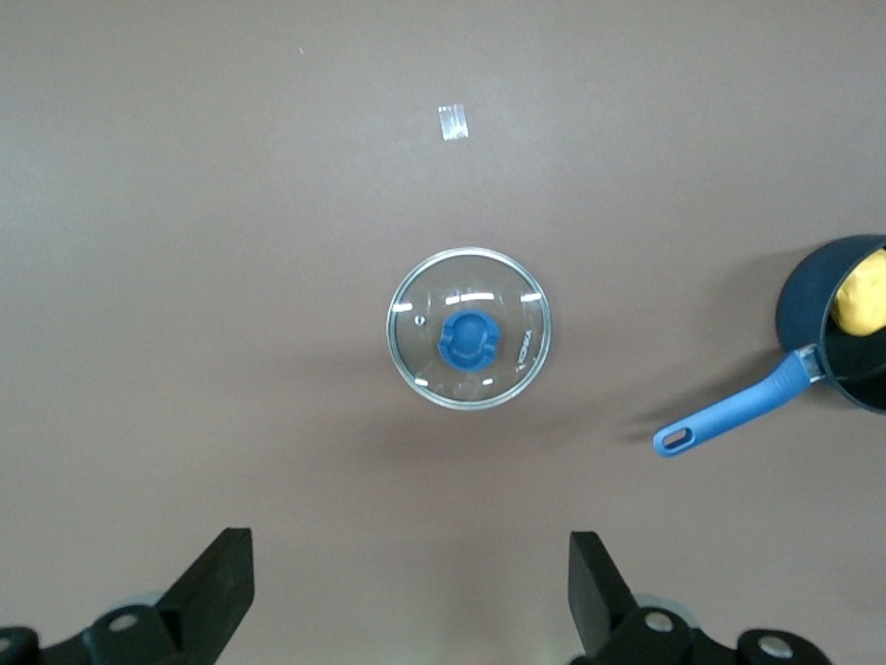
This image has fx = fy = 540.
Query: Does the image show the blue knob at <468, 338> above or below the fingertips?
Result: above
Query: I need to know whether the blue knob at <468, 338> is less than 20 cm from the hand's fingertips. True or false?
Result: false
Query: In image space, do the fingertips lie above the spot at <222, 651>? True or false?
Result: true
